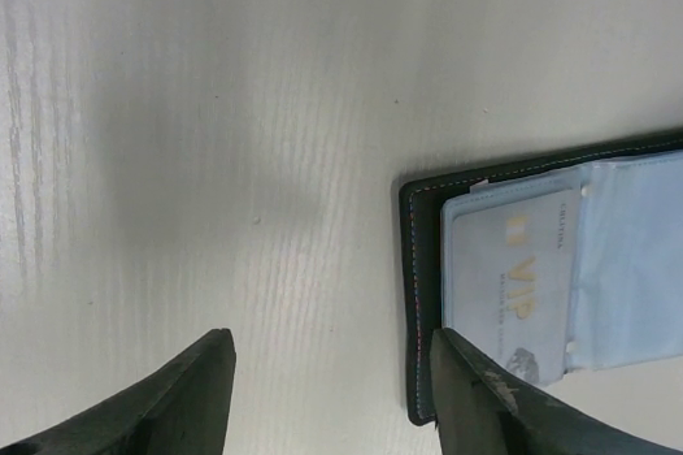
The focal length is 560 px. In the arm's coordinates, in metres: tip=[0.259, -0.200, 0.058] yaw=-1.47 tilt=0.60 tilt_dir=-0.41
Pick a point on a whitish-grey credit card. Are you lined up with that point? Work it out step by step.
Whitish-grey credit card: at (510, 242)
Where the gripper would land if it went straight down: (286, 275)
Error right in the image ≈ 0.082 m
Error up in the image ≈ 0.006 m
Image right, in the arm's axes = (cos(yaw), sin(yaw)) = (cos(-1.47), sin(-1.47)) = (0.101, -0.995)
Image up, in the arm's axes = (-sin(yaw), cos(yaw)) = (0.995, 0.101)
Move = error right × image right + error up × image up = 0.082 × (0.101, -0.995) + 0.006 × (0.995, 0.101) = (0.014, -0.081) m
Goal = tip + move = (0.259, -0.200) + (0.014, -0.081) = (0.273, -0.281) m
Length of the move = √(0.014² + (-0.081)²) = 0.082 m
Lined up (within 0.02 m)? 0.082 ≥ 0.02, so no
